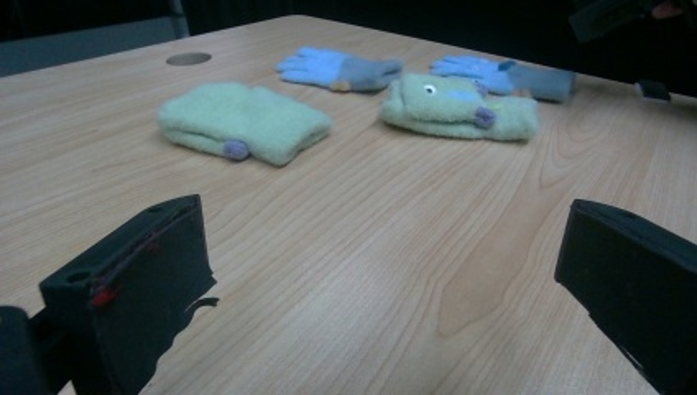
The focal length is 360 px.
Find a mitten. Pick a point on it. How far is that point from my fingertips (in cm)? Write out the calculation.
Where the fingertips would meet: pixel (378, 221), depth ≈ 11.4 cm
Mitten: pixel (503, 78), depth ≈ 33.7 cm
Forward = object depth - fingertip depth = 33.7 - 11.4 = 22.3 cm
Right of the fingertips ≈ 13.8 cm
Down from the fingertips ≈ -12.1 cm
Total distance = √(forward² + right² + down²) = √(22.3² + 13.8² + (-12.1)²) = 28.9 cm
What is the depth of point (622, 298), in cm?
7.1
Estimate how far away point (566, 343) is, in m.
0.138
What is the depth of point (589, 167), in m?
0.236
